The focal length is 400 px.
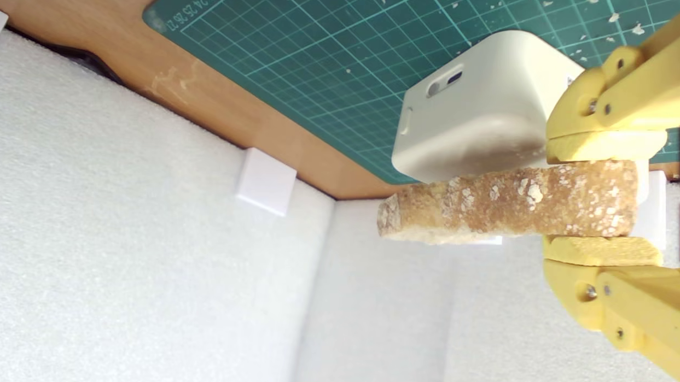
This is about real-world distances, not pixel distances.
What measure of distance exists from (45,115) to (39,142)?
0.025m

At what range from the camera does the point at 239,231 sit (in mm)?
476

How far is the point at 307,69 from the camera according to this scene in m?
0.304

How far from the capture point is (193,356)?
1.415ft

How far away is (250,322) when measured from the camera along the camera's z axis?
482 mm

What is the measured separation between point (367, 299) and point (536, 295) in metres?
0.192

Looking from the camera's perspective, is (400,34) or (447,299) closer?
(400,34)

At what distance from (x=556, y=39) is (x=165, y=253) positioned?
0.379m

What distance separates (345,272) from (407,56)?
33.5 centimetres

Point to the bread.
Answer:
(508, 203)

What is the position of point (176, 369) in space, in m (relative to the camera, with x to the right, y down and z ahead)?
(-0.169, 0.185, 0.417)

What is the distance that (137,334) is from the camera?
1.291ft

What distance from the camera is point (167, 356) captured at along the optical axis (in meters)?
0.412

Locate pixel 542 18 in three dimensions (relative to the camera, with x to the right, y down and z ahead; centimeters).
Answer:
(10.7, -9.1, 22.3)

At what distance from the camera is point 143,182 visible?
405 millimetres

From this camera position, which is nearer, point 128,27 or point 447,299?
point 128,27

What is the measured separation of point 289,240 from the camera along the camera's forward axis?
1.726ft
